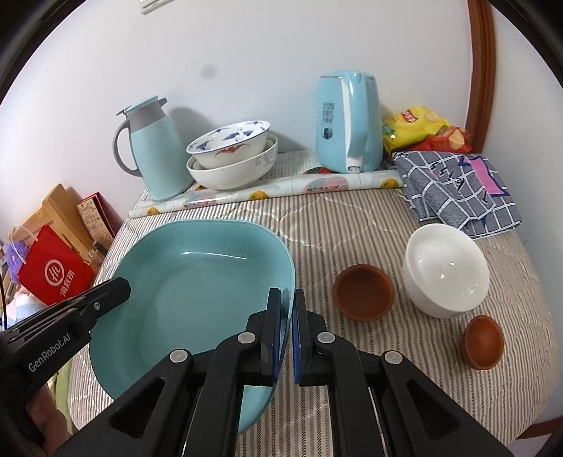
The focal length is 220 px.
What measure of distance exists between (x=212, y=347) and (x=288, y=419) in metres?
0.133

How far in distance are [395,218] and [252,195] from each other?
0.840 ft

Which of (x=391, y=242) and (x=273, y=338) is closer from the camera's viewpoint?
(x=273, y=338)

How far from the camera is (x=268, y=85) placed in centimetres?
42.3

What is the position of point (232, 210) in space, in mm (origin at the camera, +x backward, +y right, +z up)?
(-401, -91, 34)

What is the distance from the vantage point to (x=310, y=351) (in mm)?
69

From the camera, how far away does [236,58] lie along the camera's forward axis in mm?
373

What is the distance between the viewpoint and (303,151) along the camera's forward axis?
20.66 inches

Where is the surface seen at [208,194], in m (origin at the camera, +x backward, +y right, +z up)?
(-0.420, -0.148, 0.070)

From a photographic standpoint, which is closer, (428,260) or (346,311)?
(346,311)

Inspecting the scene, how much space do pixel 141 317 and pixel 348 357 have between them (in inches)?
6.00

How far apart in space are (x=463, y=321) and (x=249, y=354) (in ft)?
0.933

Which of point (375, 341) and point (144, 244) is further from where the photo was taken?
point (375, 341)

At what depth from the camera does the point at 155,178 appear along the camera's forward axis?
42.8 cm

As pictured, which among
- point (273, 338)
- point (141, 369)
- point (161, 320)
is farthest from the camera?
point (161, 320)

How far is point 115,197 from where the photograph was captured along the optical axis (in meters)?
0.621

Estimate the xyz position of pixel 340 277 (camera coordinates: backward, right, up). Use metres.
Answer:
(-0.240, 0.068, -0.056)

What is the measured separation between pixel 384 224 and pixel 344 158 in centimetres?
15.0

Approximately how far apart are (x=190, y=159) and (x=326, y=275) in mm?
372

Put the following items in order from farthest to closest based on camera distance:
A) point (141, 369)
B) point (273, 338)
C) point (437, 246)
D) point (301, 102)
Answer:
point (301, 102) > point (437, 246) > point (141, 369) > point (273, 338)

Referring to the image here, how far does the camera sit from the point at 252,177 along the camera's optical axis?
39.6 cm

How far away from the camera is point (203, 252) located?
0.162 meters

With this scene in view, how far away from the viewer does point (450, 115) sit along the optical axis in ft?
1.386
